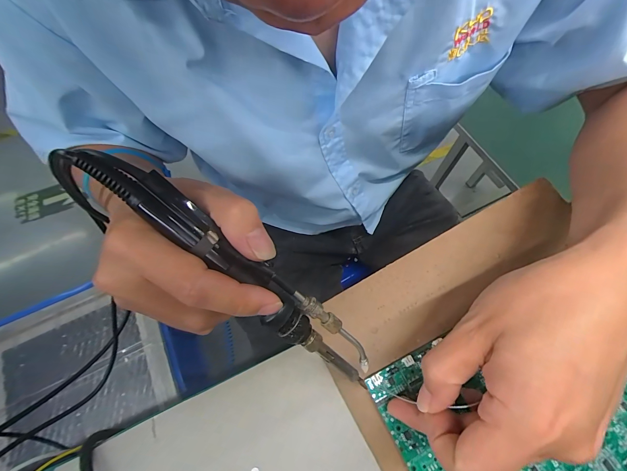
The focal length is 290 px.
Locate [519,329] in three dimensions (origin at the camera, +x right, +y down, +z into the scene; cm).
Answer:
(9.8, 4.5, 13.8)

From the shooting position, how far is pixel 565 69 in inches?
9.49

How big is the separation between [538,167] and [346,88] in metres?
0.680

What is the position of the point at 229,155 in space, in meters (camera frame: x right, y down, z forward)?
(-0.082, -0.079, 0.285)

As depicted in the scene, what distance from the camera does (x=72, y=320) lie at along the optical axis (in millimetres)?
700

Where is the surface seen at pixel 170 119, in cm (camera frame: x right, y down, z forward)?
(-12.5, -10.2, 25.4)

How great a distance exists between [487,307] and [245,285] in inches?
5.15

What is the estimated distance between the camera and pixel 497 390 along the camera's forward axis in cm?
13.5

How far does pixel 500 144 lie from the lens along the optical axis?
73.4 centimetres

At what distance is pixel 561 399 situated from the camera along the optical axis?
0.123 m

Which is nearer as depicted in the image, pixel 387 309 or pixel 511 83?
pixel 387 309

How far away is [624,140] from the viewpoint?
0.198 meters

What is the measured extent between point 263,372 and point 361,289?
0.339 ft

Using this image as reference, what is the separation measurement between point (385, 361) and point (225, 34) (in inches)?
10.78

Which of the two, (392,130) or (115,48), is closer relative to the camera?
(115,48)

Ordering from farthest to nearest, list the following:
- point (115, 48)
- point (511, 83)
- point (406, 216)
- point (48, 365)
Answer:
1. point (48, 365)
2. point (406, 216)
3. point (511, 83)
4. point (115, 48)

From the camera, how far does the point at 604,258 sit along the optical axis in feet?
0.457

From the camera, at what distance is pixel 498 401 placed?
13.3 cm

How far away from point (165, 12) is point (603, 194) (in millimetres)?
309

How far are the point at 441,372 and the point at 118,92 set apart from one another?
309 mm

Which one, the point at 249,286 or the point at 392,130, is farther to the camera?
the point at 392,130

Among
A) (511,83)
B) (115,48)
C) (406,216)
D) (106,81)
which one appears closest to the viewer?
(115,48)

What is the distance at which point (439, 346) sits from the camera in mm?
167
